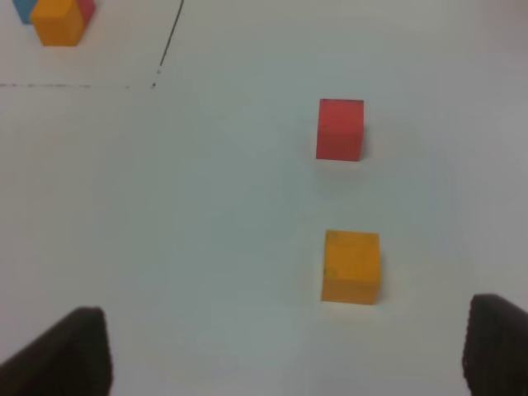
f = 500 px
Q1. A graduated filter darkens the photo progressively toward its bottom edge. Which of the orange cube seen at (352,266) or the red cube seen at (340,128) gets darkened more?
A1. The orange cube

Q2. Which direction, right or left, do you sweep the red cube seen at (340,128) to get it farther from the gripper, as the camera sees it?
A2. Right

Q3. After applying np.flipud to the image, which would appear lower, the orange cube seen at (352,266) or the red cube seen at (340,128)?
A3. The red cube

Q4. As the wrist camera sees it, which direction, right or left, takes the gripper away from contact with the orange cube seen at (352,266)?
A4. Left

